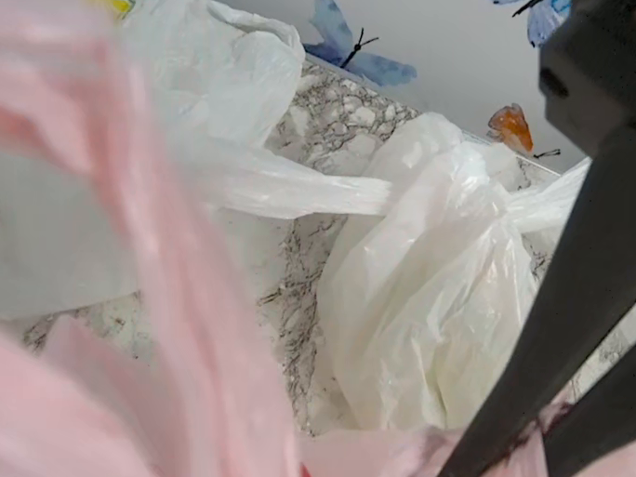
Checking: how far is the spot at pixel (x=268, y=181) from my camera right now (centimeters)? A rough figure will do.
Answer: Its depth is about 37 cm.
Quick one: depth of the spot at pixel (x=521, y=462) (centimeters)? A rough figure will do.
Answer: Looks like 12 cm.
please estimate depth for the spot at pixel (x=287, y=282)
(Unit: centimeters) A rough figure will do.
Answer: About 50 cm.
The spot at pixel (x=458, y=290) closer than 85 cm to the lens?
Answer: Yes.
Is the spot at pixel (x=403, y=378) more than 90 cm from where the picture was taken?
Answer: No.
